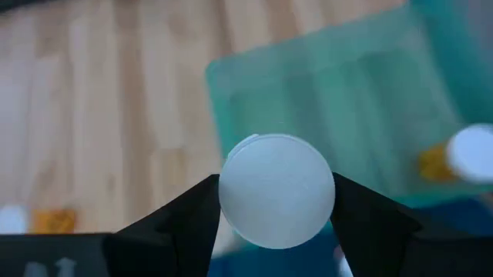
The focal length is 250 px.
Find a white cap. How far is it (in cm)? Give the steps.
Position in the image: (276, 179)
Edges: (276, 134), (276, 248)
Span in the image = 248 - 134 = 114 px
True span ~ 4.3 cm
Depth = focal length * true span / span in the image = 250 * 4.3 / 114 = 9.4 cm
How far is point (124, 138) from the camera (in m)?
0.328
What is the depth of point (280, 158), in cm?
9.3
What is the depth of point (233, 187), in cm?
9.5
